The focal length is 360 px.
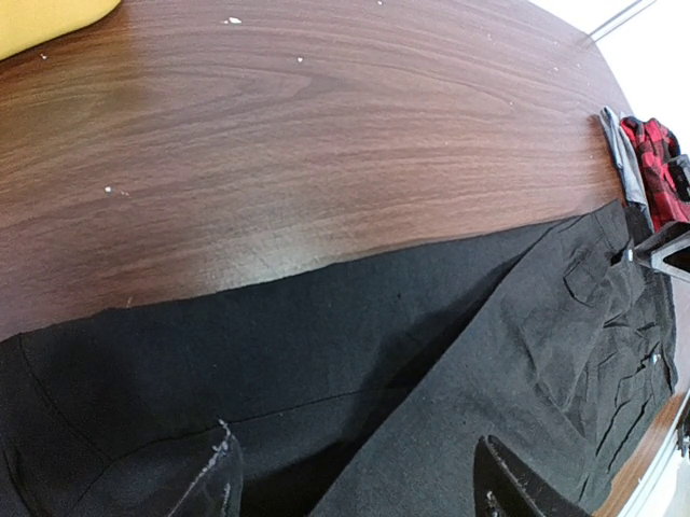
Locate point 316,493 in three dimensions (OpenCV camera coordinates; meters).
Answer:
(-0.018, 0.104, 0.147)

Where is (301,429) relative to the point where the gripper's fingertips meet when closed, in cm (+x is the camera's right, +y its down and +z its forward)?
(-2.5, 1.9, 5.9)

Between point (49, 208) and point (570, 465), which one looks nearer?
point (49, 208)

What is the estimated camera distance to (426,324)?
197 mm

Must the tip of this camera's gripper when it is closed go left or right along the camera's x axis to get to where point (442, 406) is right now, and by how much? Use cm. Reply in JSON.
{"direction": "right", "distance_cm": 4.6}

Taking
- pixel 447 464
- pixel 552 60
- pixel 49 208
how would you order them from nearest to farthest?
pixel 49 208, pixel 447 464, pixel 552 60

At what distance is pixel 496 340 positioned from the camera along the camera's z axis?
206 mm

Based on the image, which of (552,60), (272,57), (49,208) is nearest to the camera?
(49,208)

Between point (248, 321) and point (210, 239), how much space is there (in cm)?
4.4

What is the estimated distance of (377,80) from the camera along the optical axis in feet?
0.763

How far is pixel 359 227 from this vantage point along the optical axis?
200 millimetres

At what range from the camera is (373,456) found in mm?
158

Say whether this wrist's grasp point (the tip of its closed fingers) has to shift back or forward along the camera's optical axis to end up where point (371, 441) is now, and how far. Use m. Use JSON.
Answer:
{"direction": "forward", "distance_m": 0.067}

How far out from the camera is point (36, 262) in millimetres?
124

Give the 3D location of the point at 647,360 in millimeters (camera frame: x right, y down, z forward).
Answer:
(332, 102, 311)

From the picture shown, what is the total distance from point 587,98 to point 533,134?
0.227 metres

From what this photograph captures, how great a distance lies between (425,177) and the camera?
0.229 meters

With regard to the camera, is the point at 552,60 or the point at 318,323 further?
the point at 552,60

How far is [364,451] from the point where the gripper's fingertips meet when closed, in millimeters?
72

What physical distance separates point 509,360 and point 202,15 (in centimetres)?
29.9

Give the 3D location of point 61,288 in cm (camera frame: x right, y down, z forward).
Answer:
(-13.2, 0.8, 12.8)

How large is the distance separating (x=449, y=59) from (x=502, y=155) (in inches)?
3.88

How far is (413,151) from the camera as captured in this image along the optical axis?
23.0 centimetres

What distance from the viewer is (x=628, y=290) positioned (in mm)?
286

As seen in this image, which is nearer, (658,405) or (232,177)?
(232,177)

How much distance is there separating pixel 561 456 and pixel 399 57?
0.321 metres

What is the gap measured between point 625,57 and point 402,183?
76.0 centimetres
